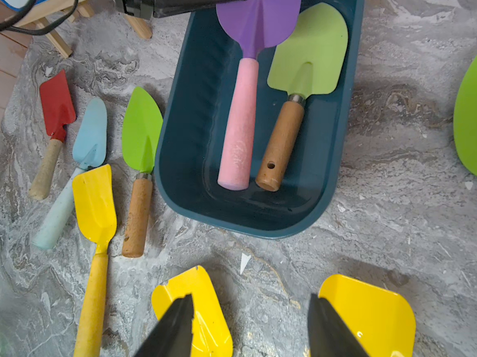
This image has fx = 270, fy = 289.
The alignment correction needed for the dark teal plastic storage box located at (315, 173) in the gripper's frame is 2.3 inches right and 1.6 inches down.
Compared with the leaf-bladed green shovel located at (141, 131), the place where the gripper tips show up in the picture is lower.
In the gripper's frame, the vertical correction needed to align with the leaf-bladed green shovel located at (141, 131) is 1.7 inches down.
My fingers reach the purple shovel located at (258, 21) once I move 0.1 inches right, 3.1 inches up and 7.6 inches forward.
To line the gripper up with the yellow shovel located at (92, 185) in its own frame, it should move 8.1 inches left and 4.0 inches down.
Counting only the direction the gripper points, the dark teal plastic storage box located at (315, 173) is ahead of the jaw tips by 6.4 inches.
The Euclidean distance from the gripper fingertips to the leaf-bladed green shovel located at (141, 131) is 12.1 inches.
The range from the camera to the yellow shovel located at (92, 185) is 13.8 inches.
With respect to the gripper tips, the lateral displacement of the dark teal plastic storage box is 2.3 inches right.
